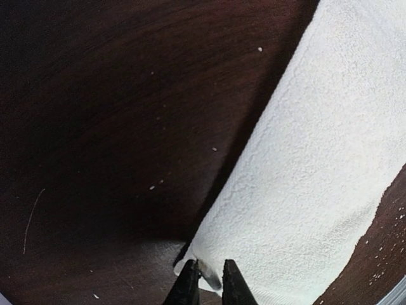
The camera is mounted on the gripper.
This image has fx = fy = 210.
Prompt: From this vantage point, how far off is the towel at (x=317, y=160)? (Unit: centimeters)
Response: 11

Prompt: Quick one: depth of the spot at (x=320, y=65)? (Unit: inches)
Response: 4

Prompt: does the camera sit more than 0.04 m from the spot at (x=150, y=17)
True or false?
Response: true

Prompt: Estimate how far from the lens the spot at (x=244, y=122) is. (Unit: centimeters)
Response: 10

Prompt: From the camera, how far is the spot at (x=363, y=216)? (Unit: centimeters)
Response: 13

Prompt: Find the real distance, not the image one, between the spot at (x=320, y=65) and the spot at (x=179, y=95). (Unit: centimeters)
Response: 8

